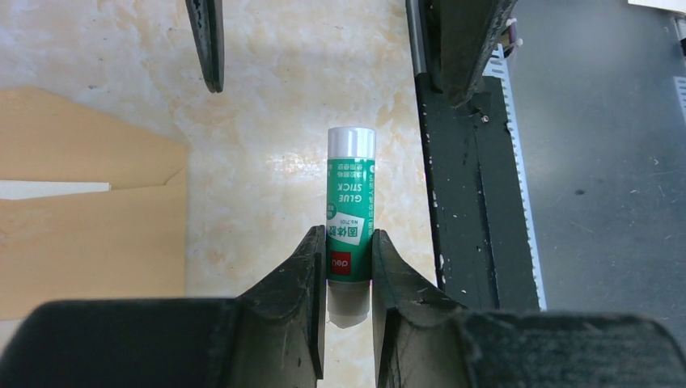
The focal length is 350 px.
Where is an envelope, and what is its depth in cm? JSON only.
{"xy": [94, 244], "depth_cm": 26.0}
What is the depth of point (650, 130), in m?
0.509
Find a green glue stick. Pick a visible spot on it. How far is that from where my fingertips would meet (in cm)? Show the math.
Where the fingertips would meet: at (348, 239), depth: about 14.9 cm
Green glue stick: at (351, 139), depth: about 13.3 cm
Ahead = object depth - fingertip depth = 13.3 - 14.9 = -1.6 cm
Right of the fingertips: about 0.1 cm
Down from the fingertips: about -4.0 cm
Straight-line distance = sqrt(ahead^2 + right^2 + down^2) = sqrt((-1.6)^2 + 0.1^2 + (-4.0)^2) = 4.3 cm
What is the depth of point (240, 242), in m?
0.295
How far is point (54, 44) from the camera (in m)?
0.279
